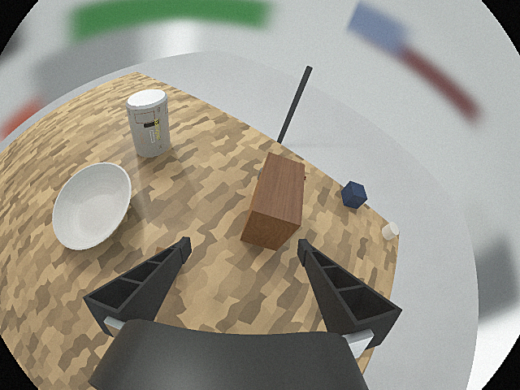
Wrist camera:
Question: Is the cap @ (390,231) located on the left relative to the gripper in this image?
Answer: no

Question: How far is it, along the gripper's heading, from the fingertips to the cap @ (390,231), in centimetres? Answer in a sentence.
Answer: The fingertips would draw level with the cap @ (390,231) after a forward move of 12.1 cm.

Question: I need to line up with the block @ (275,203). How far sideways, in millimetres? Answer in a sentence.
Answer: The sideways correction needed to align the end effector with the block @ (275,203) is 34 mm to the right.

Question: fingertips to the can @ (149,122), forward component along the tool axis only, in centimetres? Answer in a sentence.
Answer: Along the tool axis, the can @ (149,122) sits beyond the tool tip by 10.0 cm.

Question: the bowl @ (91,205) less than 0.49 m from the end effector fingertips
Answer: yes

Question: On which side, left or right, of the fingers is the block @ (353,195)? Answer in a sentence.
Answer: To line up with the block @ (353,195), the gripper must shift right.

